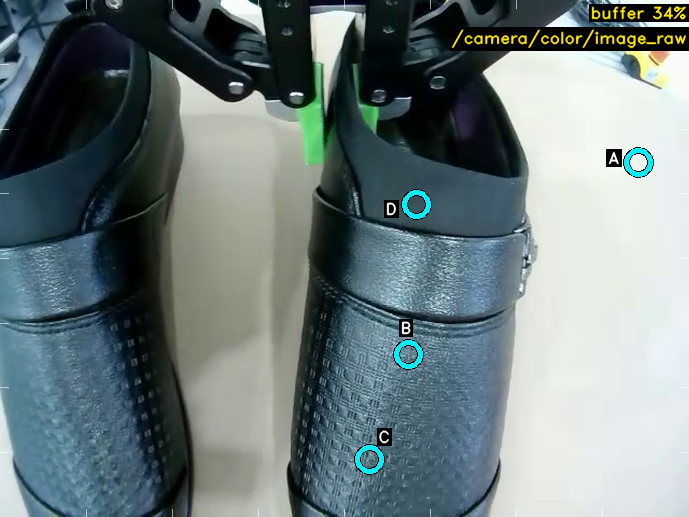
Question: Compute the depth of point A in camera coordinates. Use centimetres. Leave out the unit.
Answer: 25.7

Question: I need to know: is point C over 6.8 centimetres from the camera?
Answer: Yes

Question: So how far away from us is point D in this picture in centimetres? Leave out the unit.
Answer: 9.3

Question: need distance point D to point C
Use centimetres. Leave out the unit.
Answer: 7.4

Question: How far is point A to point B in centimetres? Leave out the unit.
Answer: 30.0

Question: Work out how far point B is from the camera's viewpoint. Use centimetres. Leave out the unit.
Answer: 9.9

